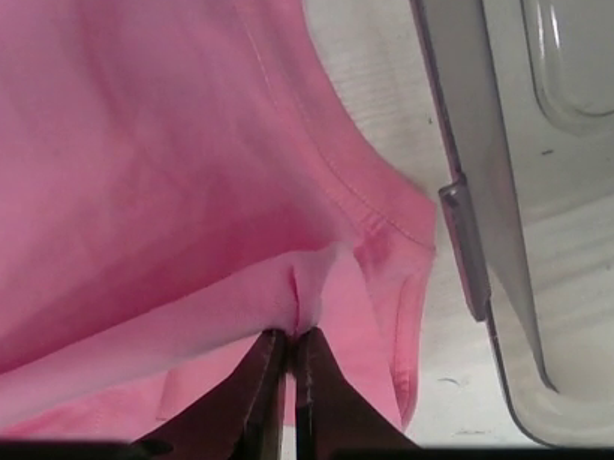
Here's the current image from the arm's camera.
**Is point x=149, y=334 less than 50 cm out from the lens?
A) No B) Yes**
B)

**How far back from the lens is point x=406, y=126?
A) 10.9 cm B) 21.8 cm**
B)

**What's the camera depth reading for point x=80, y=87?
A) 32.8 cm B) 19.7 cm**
B)

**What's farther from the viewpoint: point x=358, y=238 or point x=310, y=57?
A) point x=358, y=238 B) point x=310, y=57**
A)

